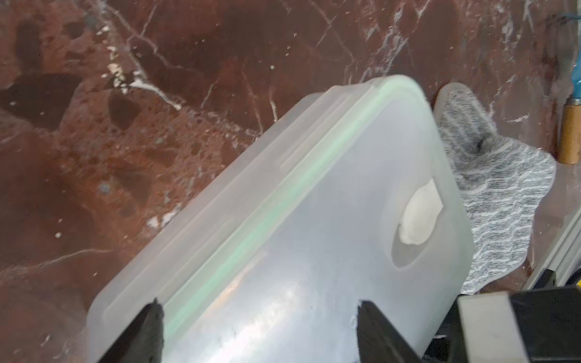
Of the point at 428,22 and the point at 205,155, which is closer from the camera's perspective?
the point at 205,155

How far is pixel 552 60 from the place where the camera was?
0.44 meters

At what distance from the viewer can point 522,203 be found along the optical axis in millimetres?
411

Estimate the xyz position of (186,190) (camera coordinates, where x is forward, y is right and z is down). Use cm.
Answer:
(17.3, -5.8, 0.4)

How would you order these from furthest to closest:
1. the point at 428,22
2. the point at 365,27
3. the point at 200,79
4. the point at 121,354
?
1. the point at 428,22
2. the point at 365,27
3. the point at 200,79
4. the point at 121,354

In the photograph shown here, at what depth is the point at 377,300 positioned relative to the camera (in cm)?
24.6

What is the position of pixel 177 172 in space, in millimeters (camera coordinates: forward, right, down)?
(168, -62, -5)

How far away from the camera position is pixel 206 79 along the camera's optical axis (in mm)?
167

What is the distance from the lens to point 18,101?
120 mm

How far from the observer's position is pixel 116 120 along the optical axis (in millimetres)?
144

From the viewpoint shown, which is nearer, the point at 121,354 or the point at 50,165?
the point at 121,354

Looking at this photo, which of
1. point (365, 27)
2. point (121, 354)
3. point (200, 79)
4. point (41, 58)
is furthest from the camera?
point (365, 27)

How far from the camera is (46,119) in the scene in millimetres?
127

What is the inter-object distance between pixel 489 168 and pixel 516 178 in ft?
0.15

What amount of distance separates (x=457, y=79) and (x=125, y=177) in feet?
1.01

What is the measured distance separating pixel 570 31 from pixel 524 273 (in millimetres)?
331

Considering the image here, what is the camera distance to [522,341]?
0.14 meters

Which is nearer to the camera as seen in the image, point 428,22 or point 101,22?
point 101,22

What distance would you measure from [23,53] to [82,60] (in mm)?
22

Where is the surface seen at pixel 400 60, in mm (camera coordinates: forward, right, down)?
(262, 90, -95)

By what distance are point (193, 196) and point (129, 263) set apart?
0.04 m

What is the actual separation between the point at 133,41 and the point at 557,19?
54.1 centimetres

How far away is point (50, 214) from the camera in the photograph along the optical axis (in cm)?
13.6
